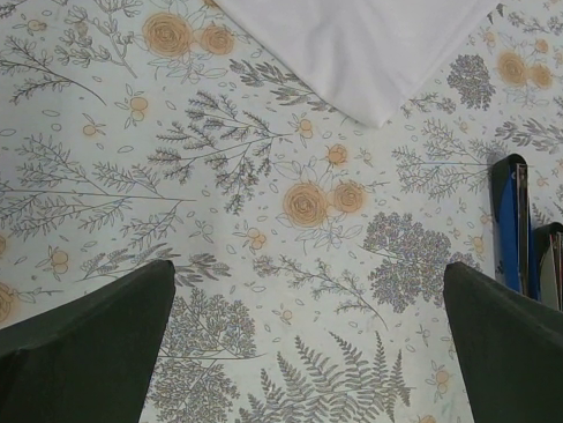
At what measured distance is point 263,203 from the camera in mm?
377

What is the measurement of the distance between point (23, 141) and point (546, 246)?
1.504ft

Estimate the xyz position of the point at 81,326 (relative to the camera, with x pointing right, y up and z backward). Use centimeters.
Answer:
(-4.1, -2.4, -9.6)

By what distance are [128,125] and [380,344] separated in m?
0.275

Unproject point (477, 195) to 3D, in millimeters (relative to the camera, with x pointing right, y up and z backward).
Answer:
(195, 16, -433)

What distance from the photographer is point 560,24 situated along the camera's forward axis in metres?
0.502

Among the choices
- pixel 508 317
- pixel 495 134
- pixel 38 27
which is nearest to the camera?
pixel 508 317

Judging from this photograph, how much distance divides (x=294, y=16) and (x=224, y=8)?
0.062m

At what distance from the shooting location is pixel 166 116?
1.209 feet

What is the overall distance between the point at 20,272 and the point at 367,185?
280 mm

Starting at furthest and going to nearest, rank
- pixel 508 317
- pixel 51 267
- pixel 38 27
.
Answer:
pixel 38 27, pixel 51 267, pixel 508 317

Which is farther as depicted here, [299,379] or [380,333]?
[380,333]

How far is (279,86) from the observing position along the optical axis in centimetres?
39.8

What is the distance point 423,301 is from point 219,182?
0.210m

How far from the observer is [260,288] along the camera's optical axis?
1.198 feet

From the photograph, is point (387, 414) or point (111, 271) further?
point (387, 414)

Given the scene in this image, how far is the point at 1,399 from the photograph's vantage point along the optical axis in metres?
0.073

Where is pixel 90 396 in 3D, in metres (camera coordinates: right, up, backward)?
(-0.041, -0.040, -0.099)

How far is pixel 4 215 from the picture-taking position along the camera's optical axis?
1.081 ft

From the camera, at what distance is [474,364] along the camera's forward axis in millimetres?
118

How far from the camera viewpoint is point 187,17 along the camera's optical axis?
1.269ft

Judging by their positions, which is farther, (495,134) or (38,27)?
(495,134)

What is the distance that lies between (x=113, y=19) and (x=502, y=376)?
38.1 cm
